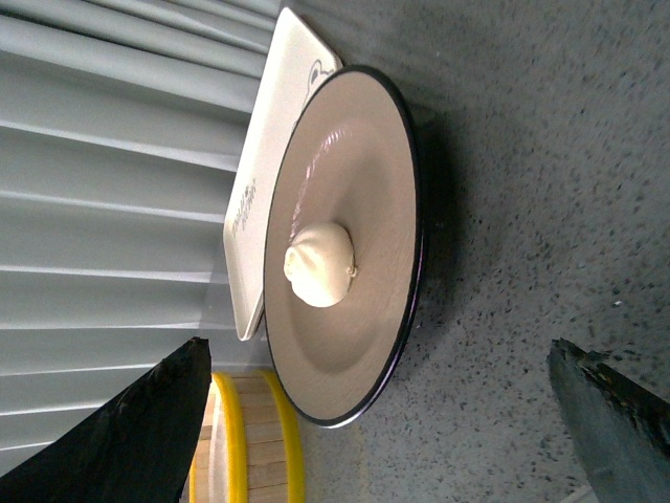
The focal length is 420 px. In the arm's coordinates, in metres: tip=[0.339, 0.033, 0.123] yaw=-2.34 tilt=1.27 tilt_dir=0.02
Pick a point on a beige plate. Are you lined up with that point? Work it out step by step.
Beige plate: pixel (348, 173)
Spot straight below the gripper: (627, 352)
Gap right in the image ≈ -0.156 m
Gap up in the image ≈ 0.119 m
Image right, in the arm's axes = (cos(yaw), sin(yaw)) = (cos(-2.34), sin(-2.34)) = (-0.696, -0.718)
Image up, in the arm's axes = (-sin(yaw), cos(yaw)) = (0.718, -0.696)
Move = gap right × image right + gap up × image up = -0.156 × (-0.696, -0.718) + 0.119 × (0.718, -0.696) = (0.194, 0.029) m
Target = tip + move = (0.339, 0.033) + (0.194, 0.029) = (0.533, 0.062) m
Distance to move = √(0.194² + 0.029²) = 0.196 m
Lined up (within 0.02 m)? 0.196 ≥ 0.02, so no
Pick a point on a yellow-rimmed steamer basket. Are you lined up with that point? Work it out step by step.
Yellow-rimmed steamer basket: pixel (247, 460)
Spot straight below the gripper: (627, 352)
Gap right in the image ≈ -0.293 m
Gap up in the image ≈ -0.099 m
Image right, in the arm's axes = (cos(yaw), sin(yaw)) = (cos(-2.34), sin(-2.34)) = (-0.696, -0.718)
Image up, in the arm's axes = (-sin(yaw), cos(yaw)) = (0.718, -0.696)
Move = gap right × image right + gap up × image up = -0.293 × (-0.696, -0.718) + (-0.099) × (0.718, -0.696) = (0.133, 0.279) m
Target = tip + move = (0.339, 0.033) + (0.133, 0.279) = (0.472, 0.312) m
Distance to move = √(0.133² + 0.279²) = 0.309 m
Lined up (within 0.02 m)? 0.309 ≥ 0.02, so no
